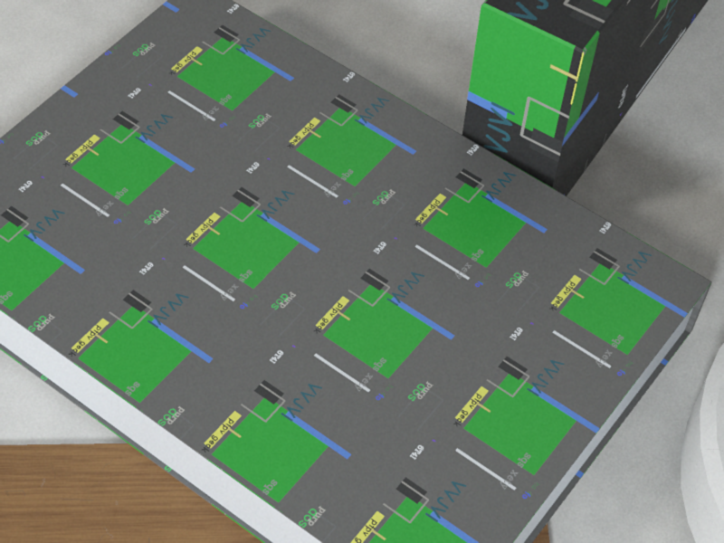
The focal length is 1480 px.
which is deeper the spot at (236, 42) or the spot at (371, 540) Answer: spot at (236, 42)
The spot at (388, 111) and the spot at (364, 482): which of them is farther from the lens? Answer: spot at (388, 111)
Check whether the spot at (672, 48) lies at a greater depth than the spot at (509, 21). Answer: yes
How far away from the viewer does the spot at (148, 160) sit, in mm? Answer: 499
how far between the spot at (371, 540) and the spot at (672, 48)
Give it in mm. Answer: 259
